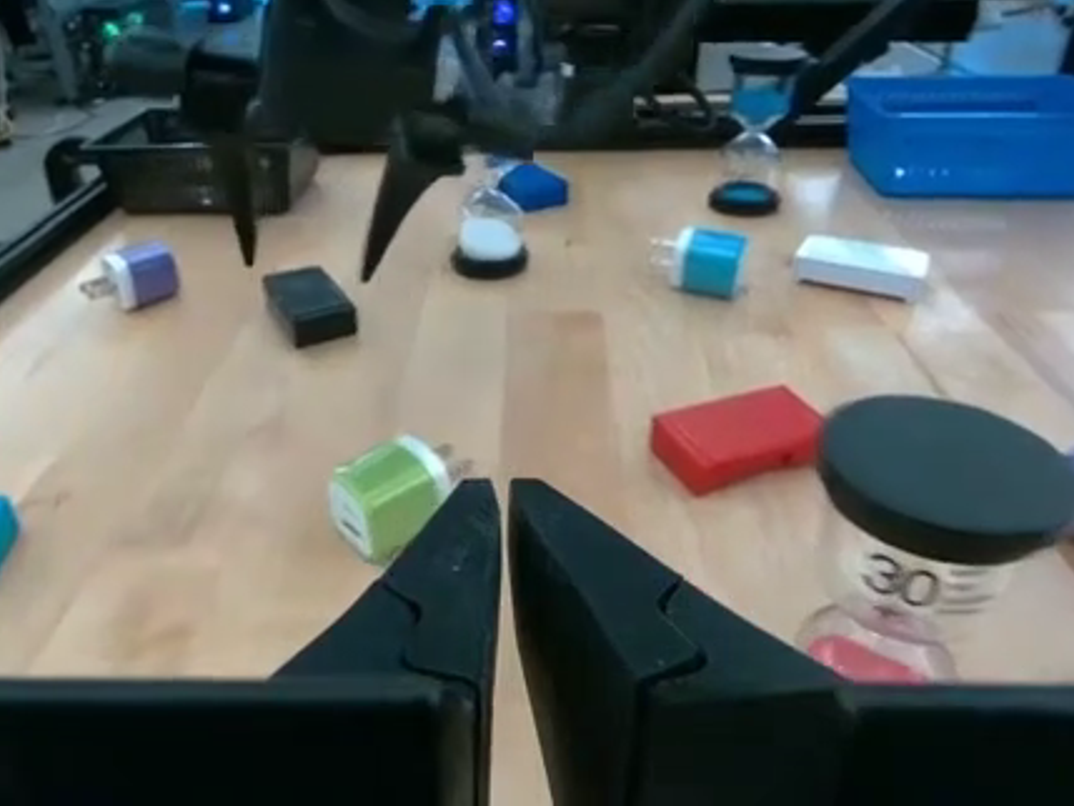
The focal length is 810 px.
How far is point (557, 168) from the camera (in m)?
0.63
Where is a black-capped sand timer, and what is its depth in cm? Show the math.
Position in the image: (744, 196)
Opposite edges: (745, 214), (771, 48)
Size in the image = sqrt((771 - 745)^2 + (214 - 48)^2) = 168 px
Actual size: about 10.1 cm
Distance = focal length * actual size / size in the image = 810 * 10.1 / 168 = 48.7 cm
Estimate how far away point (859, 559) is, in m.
0.17
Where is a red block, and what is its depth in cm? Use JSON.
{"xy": [744, 434], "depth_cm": 30.5}
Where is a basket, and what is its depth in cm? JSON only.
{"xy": [972, 138], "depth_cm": 50.1}
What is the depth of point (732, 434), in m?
0.30
